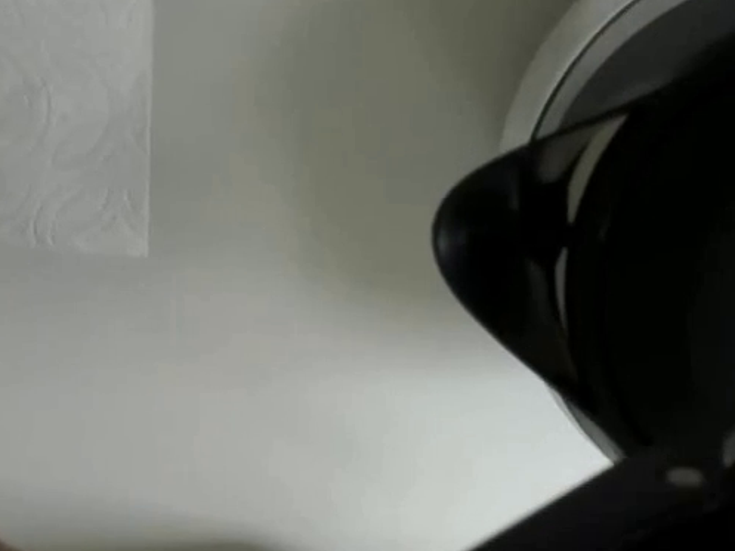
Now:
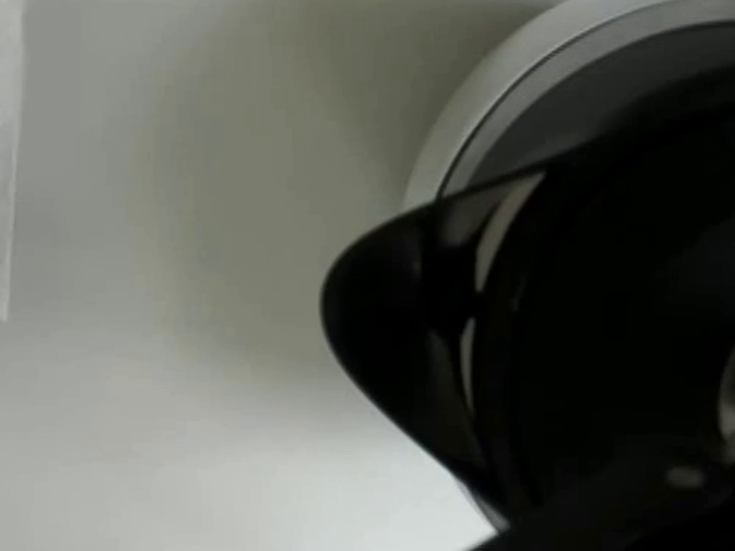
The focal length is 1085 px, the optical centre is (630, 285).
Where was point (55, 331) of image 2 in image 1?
[190, 266]
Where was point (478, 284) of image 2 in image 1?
[570, 217]
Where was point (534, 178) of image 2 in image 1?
[618, 119]
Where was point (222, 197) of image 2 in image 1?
[335, 139]
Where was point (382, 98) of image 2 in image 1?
[479, 42]
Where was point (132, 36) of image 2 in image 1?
out of view
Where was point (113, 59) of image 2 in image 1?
[232, 13]
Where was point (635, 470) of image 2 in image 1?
on the gripper
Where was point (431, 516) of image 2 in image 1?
[532, 434]
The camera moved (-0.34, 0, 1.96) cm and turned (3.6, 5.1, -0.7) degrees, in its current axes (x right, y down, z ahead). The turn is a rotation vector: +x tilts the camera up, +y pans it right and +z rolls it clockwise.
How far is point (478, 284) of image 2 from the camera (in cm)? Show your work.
In image 1: (570, 217)
Lens distortion: small
Without the rotation = (570, 217) rotated by (-3.6, -5.1, 0.7) degrees = (473, 284)
Shift in x = 473 - 478 = -5 px, too small to triangulate
Depth ≈ 18.2 cm
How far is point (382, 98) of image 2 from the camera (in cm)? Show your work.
In image 1: (479, 42)
Lens distortion: small
Without the rotation = (479, 42) rotated by (-3.6, -5.1, 0.7) degrees = (384, 107)
Shift in y = 107 - 98 = 9 px, too small to triangulate
Depth ≈ 37.6 cm
